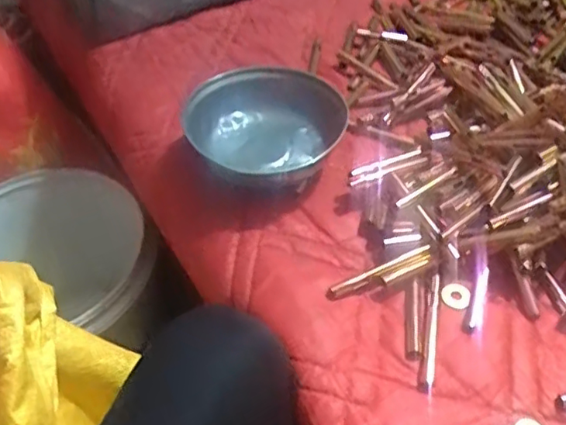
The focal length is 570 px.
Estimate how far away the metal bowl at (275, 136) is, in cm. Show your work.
Opposite edges: (180, 123), (347, 123)
Physical size ≈ 15.3 cm
Apparent size = 347 − 180 = 167 px
Depth = focal length × physical size ÷ apparent size = 570 × 15.3 ÷ 167 = 52.2 cm
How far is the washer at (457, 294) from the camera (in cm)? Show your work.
Opposite edges: (440, 296), (470, 296)
Physical size ≈ 2.2 cm
Apparent size = 470 − 440 = 30 px
Depth = focal length × physical size ÷ apparent size = 570 × 2.2 ÷ 30 = 41.8 cm
